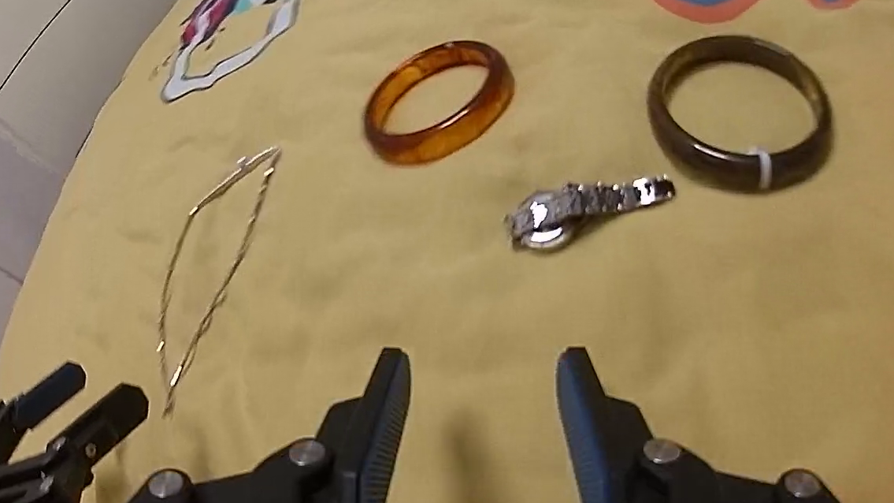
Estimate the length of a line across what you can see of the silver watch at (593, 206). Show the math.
Actual size ≈ 6.2 cm
Endpoints: (508, 231), (673, 184)
Size in pixels = √((673 − 508)² + (231 − 184)²) = 172 px
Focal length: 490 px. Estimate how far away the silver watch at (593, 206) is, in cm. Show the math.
Depth = focal length × actual size / size in pixels = 490 × 6.2 / 172 = 17.7 cm
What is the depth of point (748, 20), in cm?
18.0
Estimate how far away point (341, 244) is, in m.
0.21
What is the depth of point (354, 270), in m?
0.20
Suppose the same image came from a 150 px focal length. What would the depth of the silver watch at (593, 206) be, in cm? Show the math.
Depth = focal length × actual size / size in pixels = 150 × 6.2 / 172 = 5.4 cm
